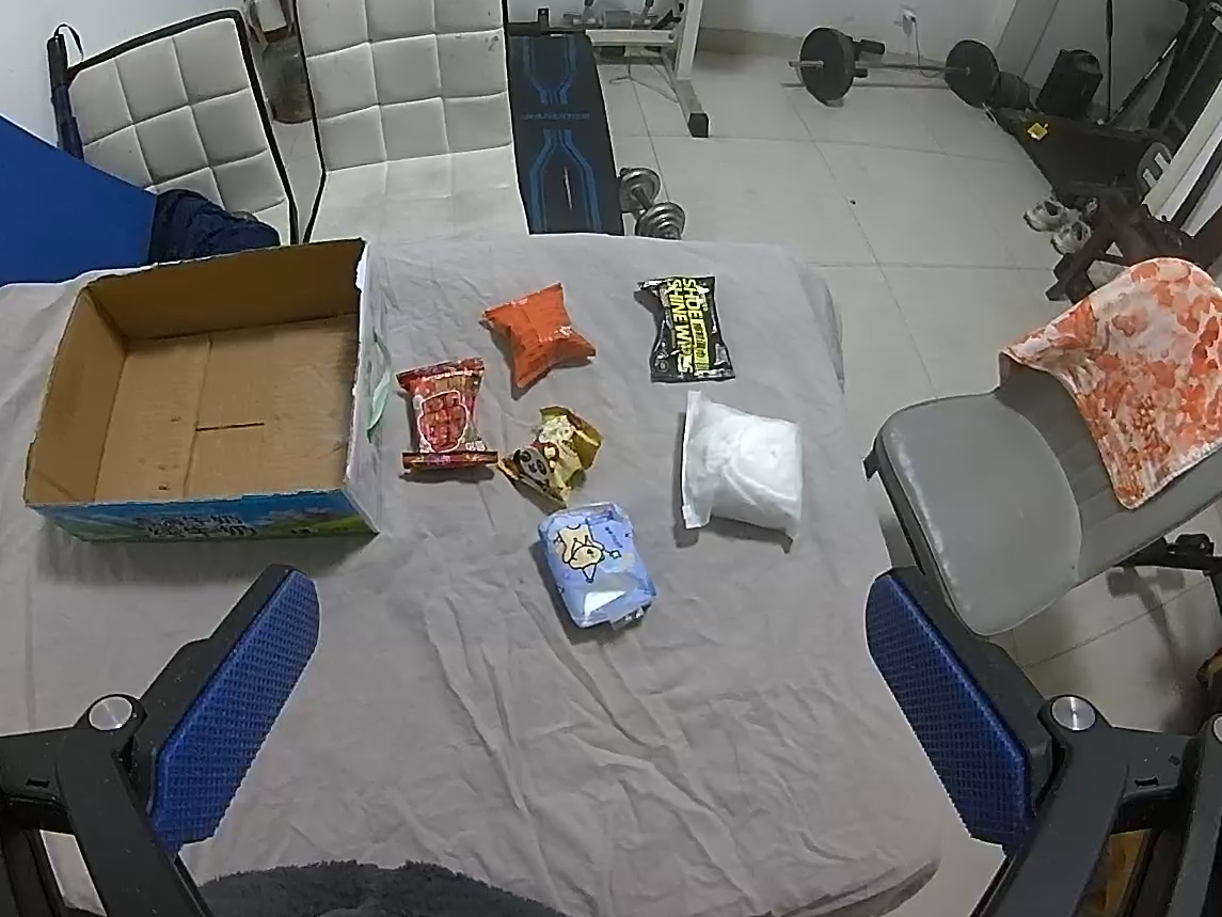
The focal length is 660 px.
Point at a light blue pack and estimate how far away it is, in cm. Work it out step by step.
Pixel: (597, 563)
Edges: (574, 508), (618, 626)
Size in the image = sqrt((618 - 574)**2 + (626 - 508)**2) = 126 px
True size ~ 10.2 cm
Distance from the camera = focal length * true size / size in the image = 660 * 10.2 / 126 = 53.4 cm
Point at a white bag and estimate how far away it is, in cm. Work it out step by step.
Pixel: (744, 474)
Edges: (681, 459), (801, 471)
Size in the image = sqrt((801 - 681)**2 + (471 - 459)**2) = 121 px
True size ~ 10.6 cm
Distance from the camera = focal length * true size / size in the image = 660 * 10.6 / 121 = 57.8 cm
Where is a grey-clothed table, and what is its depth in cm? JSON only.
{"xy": [488, 726], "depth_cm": 45.8}
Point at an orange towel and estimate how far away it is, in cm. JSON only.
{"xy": [1142, 370], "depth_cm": 76.1}
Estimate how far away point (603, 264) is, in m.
0.71
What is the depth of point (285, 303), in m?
0.62
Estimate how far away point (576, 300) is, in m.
0.68
